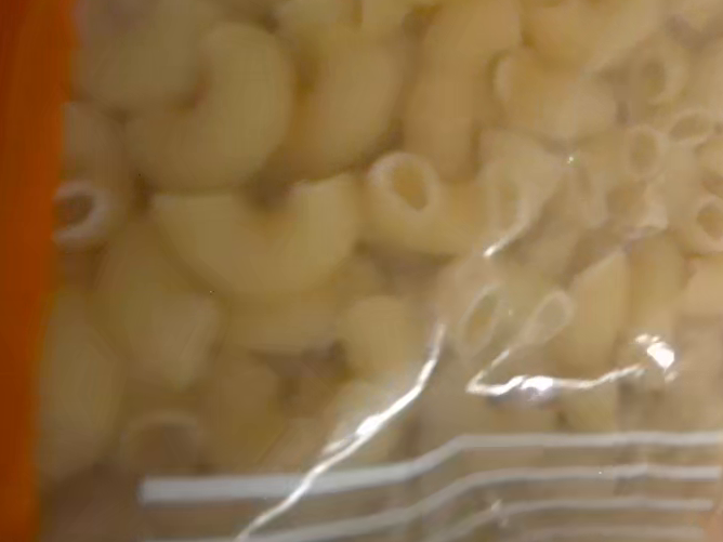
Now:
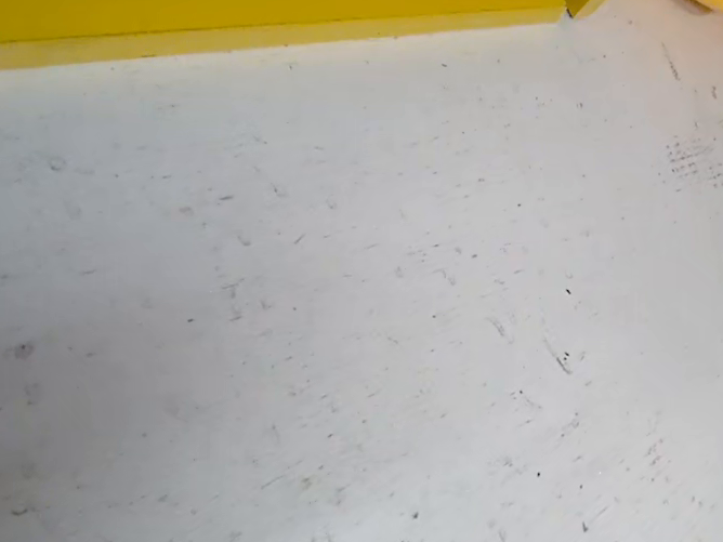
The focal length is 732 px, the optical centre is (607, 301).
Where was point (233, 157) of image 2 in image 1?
out of view
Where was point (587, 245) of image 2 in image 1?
out of view
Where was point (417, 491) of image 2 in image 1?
out of view
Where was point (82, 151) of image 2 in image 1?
out of view
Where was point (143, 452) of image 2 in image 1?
hidden
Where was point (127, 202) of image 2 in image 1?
out of view
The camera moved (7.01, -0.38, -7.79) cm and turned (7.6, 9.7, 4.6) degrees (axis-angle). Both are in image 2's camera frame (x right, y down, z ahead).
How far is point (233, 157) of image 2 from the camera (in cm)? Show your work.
Match in image 1: out of view, so can't triangulate
Depth ≈ 23.3 cm
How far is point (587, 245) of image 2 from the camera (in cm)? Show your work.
Match in image 1: out of view, so can't triangulate
Depth ≈ 32.0 cm
